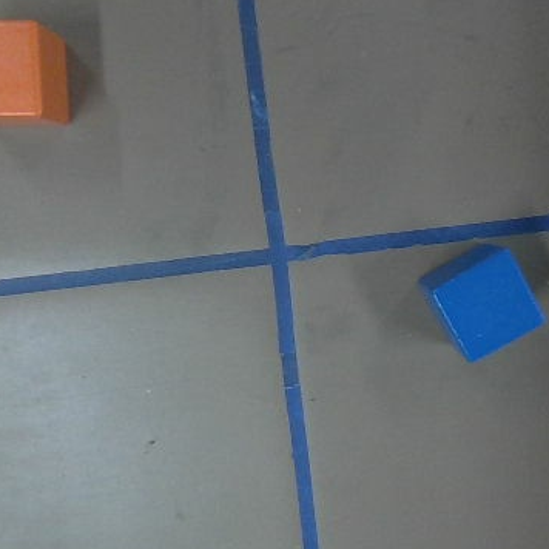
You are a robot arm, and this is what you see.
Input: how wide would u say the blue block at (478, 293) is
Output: 0.051 metres
